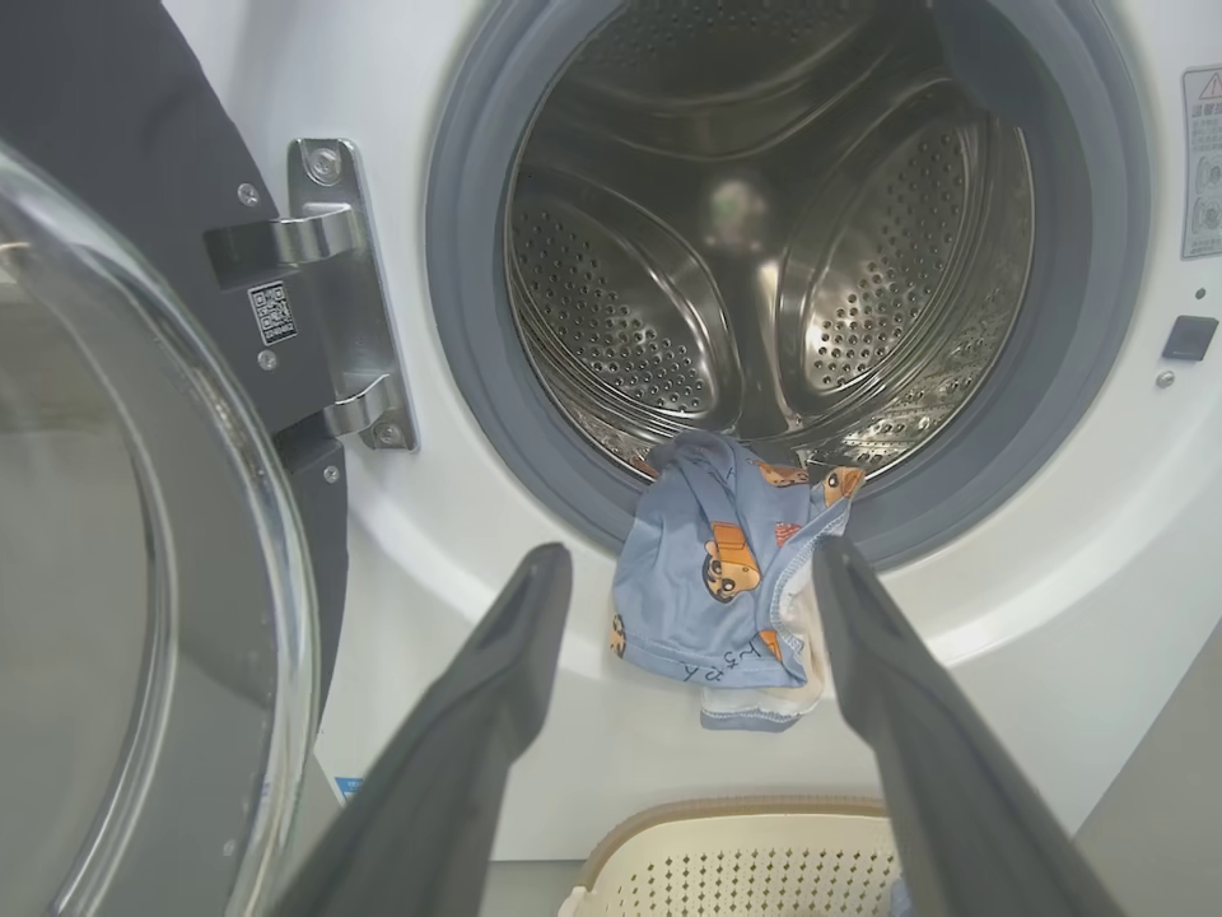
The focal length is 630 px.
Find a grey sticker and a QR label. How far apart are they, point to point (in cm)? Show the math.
Grey sticker: pixel (1212, 158), depth: about 25.5 cm
QR label: pixel (274, 312), depth: about 22.4 cm
Difference in the image plane: about 37.7 cm
Depth difference = 25.5 - 22.4 = 3.1 cm
Total distance = sqrt(difference in the image plane^2 + depth difference^2) = sqrt(37.7^2 + 3.1^2) = 37.8 cm
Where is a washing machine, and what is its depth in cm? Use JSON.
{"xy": [1167, 573], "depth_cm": 35.0}
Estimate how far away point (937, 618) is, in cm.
38.2
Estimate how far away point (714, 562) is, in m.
0.339
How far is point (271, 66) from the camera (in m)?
0.218
